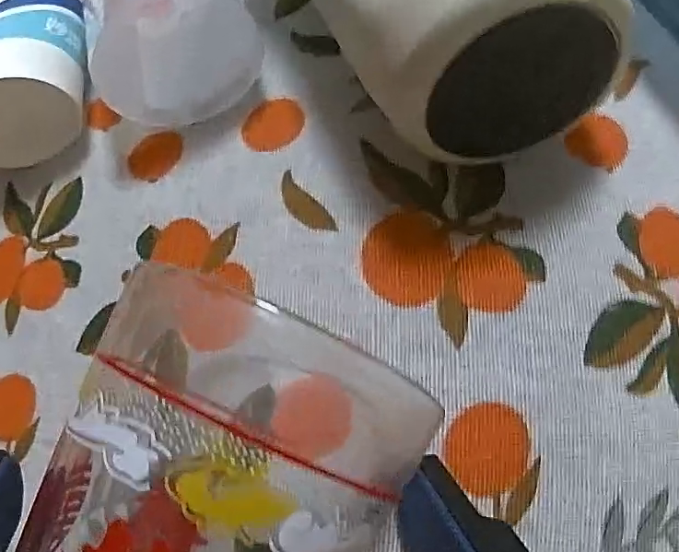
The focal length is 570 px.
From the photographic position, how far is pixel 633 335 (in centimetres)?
12.8

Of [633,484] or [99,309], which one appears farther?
[99,309]

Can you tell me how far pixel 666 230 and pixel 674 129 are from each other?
37mm

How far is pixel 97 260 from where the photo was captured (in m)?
0.166

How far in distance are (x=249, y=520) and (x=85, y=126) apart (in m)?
0.174

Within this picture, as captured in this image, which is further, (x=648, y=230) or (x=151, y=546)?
(x=648, y=230)

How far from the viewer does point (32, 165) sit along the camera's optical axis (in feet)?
0.632

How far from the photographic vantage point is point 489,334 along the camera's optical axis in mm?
135

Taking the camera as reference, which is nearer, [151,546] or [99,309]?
[151,546]

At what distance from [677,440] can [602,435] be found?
0.067 feet

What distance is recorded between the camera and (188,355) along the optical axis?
78mm

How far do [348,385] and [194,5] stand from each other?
0.386 ft

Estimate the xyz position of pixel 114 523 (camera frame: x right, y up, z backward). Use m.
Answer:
(-0.031, -0.036, -0.071)

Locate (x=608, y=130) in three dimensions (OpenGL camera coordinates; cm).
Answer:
(8.3, 4.3, -15.3)

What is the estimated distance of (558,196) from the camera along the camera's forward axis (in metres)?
0.147

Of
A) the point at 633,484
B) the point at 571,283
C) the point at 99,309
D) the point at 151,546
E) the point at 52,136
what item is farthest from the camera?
the point at 52,136

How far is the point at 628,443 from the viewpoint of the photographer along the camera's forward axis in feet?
0.384

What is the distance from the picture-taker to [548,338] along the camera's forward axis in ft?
0.432

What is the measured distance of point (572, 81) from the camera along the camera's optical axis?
12.6 cm

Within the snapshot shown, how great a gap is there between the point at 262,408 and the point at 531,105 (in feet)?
0.327

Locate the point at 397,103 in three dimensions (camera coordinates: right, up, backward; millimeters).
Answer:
(14, 38, -124)

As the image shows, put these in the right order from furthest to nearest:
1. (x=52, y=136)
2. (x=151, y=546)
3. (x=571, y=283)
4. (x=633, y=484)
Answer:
(x=52, y=136), (x=571, y=283), (x=633, y=484), (x=151, y=546)
